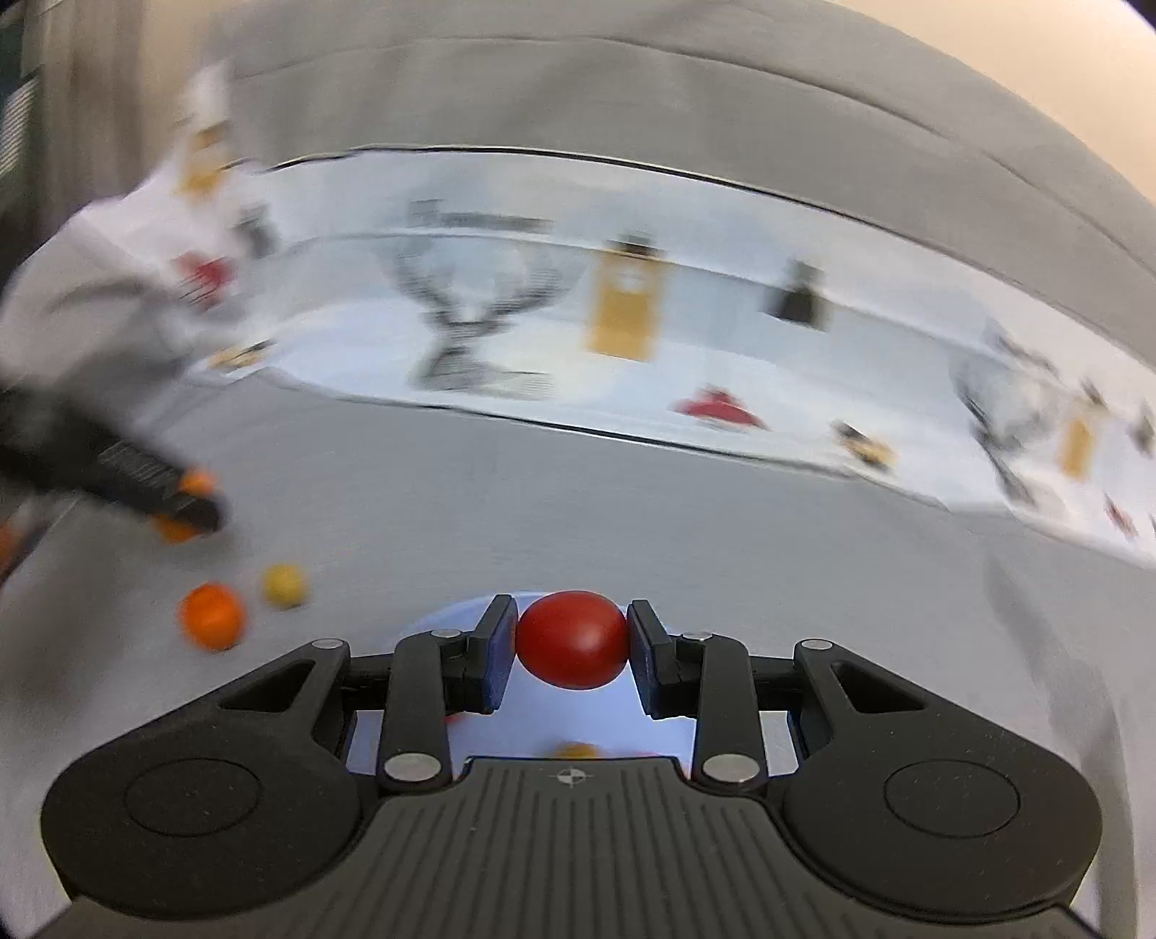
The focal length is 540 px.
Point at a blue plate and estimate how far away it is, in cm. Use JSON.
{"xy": [463, 611], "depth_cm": 27.2}
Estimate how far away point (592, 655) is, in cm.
12.6
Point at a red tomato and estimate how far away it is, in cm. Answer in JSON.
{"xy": [571, 640], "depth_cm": 12.7}
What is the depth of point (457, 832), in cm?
4.7
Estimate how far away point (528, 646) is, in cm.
13.1
